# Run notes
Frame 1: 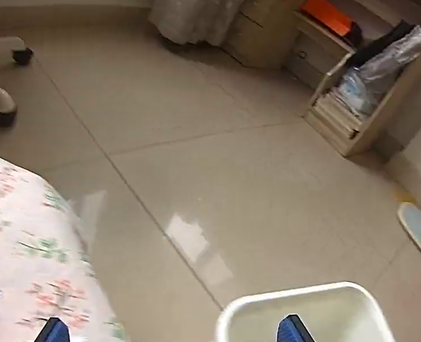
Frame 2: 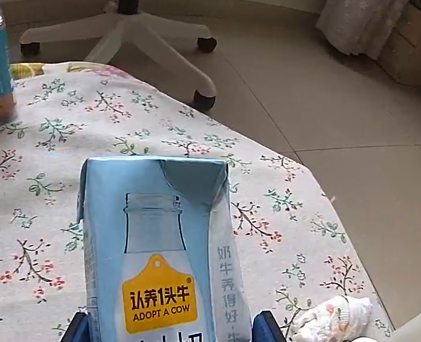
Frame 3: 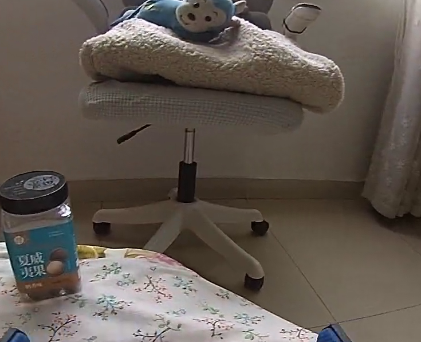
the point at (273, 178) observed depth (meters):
1.49
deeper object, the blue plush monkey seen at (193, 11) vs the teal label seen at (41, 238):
blue plush monkey
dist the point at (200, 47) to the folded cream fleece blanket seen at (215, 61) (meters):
0.06
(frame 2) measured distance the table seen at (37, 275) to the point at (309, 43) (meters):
1.41
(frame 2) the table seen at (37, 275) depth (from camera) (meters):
0.24
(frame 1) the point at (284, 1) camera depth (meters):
1.37
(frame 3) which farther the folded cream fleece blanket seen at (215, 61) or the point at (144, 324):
folded cream fleece blanket seen at (215, 61)
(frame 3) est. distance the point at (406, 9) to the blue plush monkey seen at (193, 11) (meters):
1.03
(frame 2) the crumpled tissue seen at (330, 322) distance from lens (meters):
0.25
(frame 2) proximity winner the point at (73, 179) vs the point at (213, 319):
point at (213, 319)
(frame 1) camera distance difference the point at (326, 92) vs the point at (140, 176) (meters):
0.55
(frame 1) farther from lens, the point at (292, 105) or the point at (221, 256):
point at (292, 105)
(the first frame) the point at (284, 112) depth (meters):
1.33
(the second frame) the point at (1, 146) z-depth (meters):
0.31
